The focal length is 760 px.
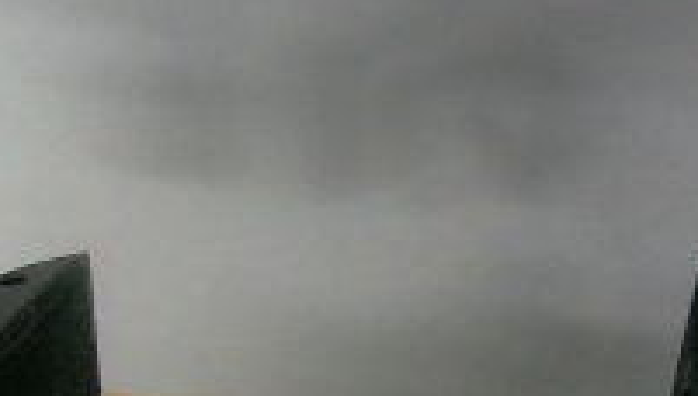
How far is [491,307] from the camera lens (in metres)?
0.15

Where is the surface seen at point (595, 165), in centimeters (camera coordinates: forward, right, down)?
(13.6, 4.3, -0.5)

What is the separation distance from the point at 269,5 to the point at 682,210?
0.08 m

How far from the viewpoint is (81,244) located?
5.90 inches

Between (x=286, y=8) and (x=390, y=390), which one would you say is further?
(x=390, y=390)

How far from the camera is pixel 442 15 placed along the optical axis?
0.424 ft

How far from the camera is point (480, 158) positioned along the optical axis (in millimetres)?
137

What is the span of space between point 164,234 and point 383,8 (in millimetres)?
60

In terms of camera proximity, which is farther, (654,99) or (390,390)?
(390,390)

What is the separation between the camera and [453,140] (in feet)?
0.45

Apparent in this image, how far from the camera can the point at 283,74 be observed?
0.443ft

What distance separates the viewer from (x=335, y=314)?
15.0 centimetres

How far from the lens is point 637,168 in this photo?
0.443ft

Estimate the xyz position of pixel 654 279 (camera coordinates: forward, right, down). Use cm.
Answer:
(14.2, 5.6, 1.5)

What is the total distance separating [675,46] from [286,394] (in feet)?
0.32

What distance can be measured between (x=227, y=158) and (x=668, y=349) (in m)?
0.09

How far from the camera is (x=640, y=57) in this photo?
129 mm

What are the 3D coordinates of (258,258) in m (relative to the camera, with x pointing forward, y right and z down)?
(0.148, -0.018, 0.012)

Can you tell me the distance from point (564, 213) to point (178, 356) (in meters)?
0.08
